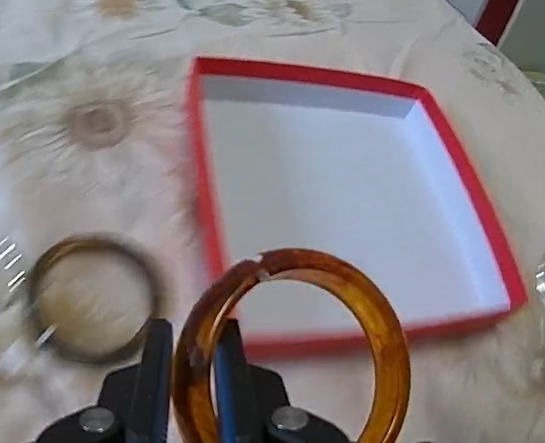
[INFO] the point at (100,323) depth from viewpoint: 23 cm
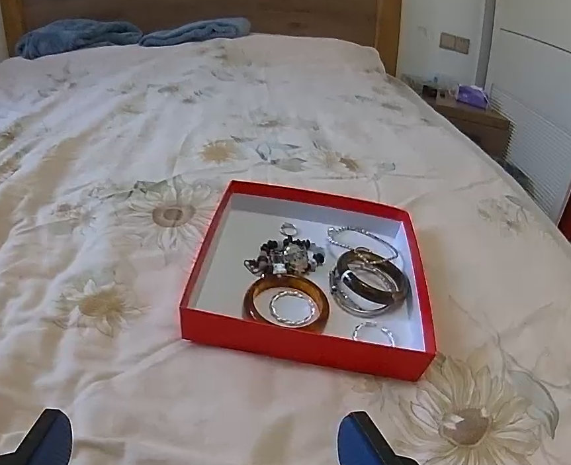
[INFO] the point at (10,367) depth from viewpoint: 27 cm
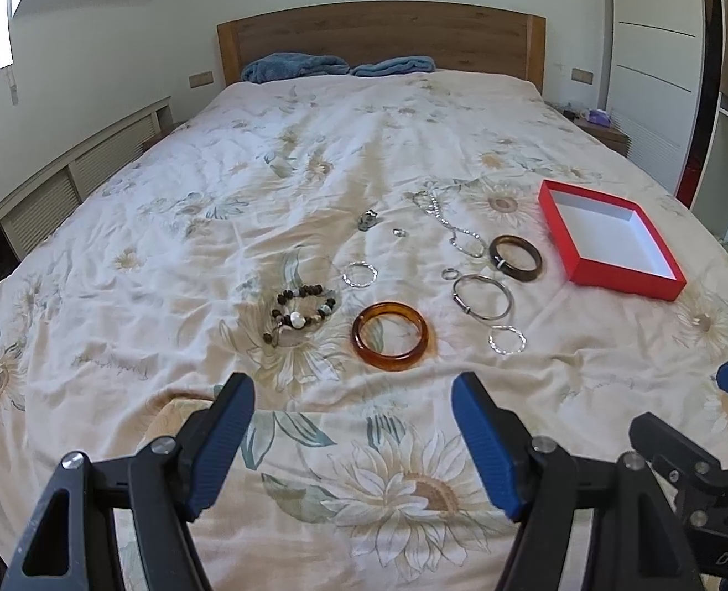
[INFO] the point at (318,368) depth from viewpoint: 30 cm
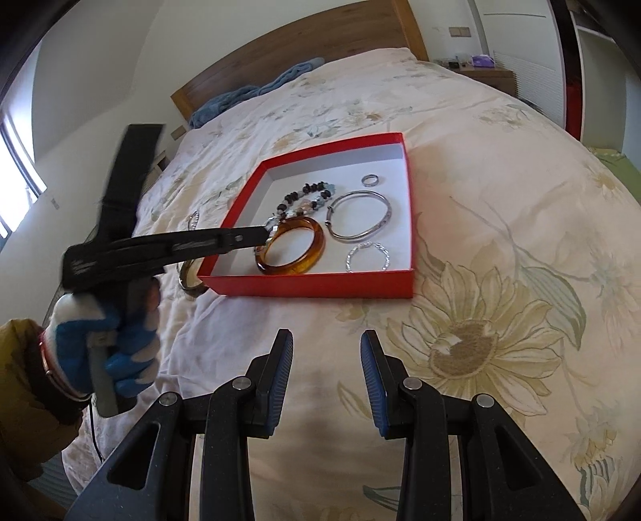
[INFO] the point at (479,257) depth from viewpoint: 16 cm
